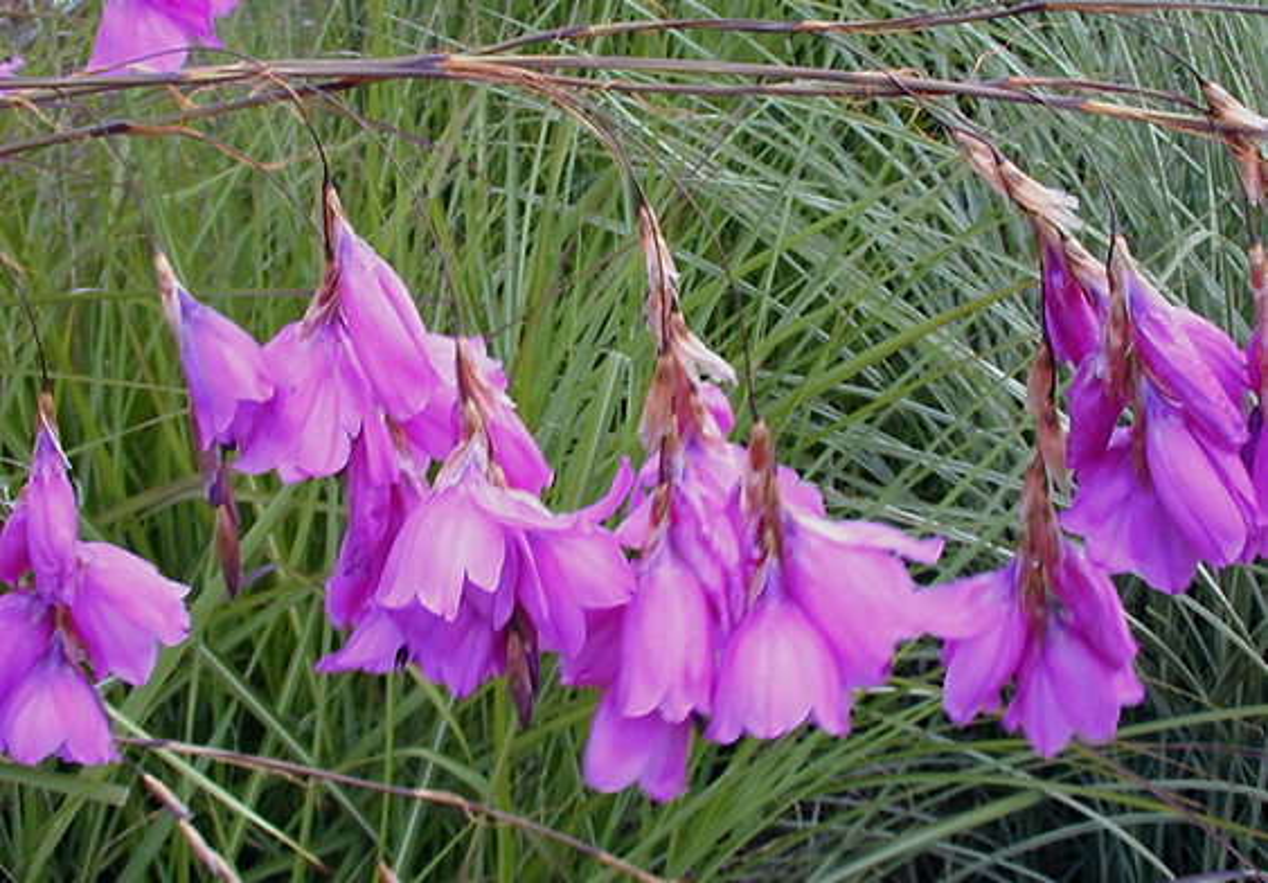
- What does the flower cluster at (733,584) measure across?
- Close to 5.1 cm.
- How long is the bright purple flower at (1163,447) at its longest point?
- My estimate is 5.4 cm.
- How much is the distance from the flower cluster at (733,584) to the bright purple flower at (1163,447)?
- Just about 6.9 cm.
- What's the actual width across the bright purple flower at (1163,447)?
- 2.6 cm wide.
